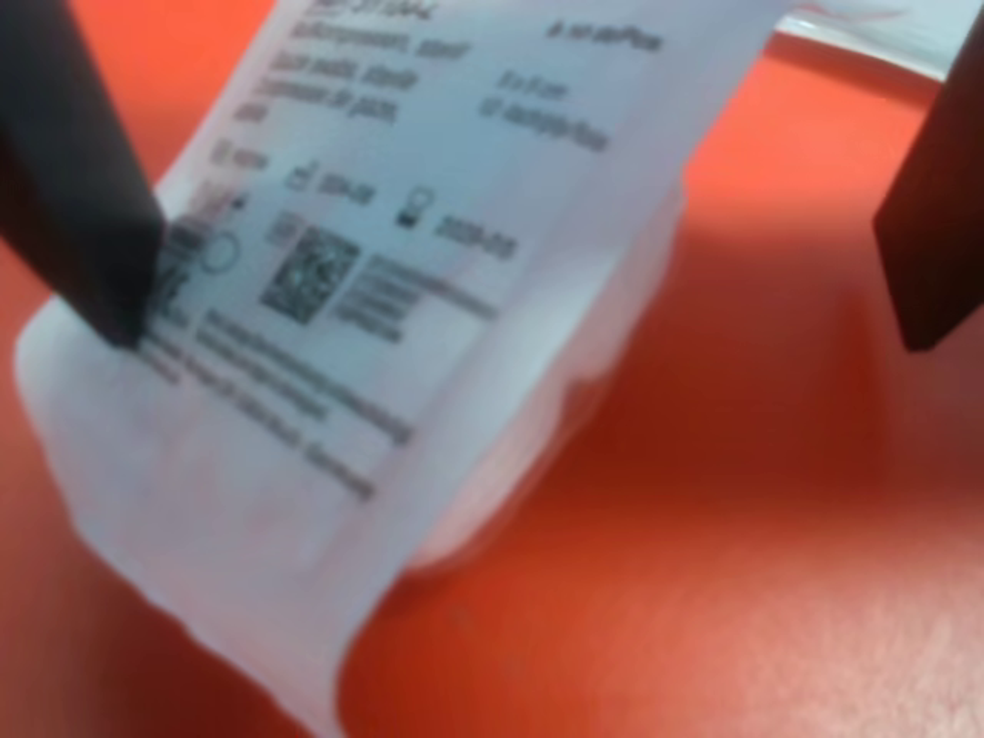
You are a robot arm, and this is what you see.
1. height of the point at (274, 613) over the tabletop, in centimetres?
2.7
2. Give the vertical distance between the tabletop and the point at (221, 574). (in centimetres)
2.4
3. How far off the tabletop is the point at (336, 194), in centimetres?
3.0
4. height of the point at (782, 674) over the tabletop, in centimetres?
0.0
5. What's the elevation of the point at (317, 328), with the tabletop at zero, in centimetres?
3.0
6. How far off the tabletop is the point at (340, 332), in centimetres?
3.1
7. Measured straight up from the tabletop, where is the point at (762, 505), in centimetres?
0.0
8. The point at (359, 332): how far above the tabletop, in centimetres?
3.2
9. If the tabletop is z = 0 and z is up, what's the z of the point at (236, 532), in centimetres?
2.6
